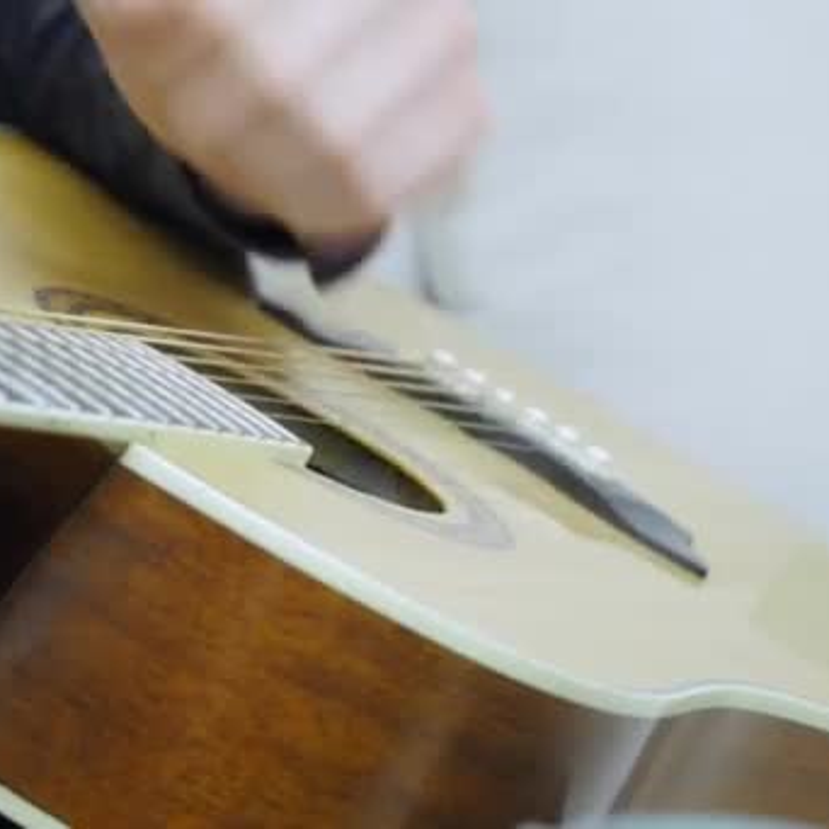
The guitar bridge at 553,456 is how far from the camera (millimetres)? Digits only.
1328
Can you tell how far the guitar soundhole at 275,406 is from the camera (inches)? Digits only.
46.8
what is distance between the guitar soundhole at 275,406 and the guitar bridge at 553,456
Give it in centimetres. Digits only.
18.2
